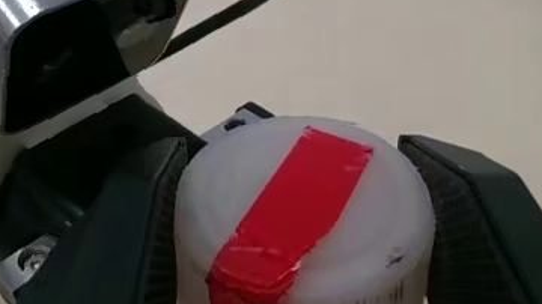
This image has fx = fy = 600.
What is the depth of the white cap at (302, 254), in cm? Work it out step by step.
True size ~ 3.6 cm
Edge pixels: (178, 254), (429, 254)
Apparent size = 429 - 178 = 251 px
Depth = focal length * true size / apparent size = 600 * 3.6 / 251 = 8.6 cm
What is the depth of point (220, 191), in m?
0.090
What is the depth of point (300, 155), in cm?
9.5
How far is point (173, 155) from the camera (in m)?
0.094
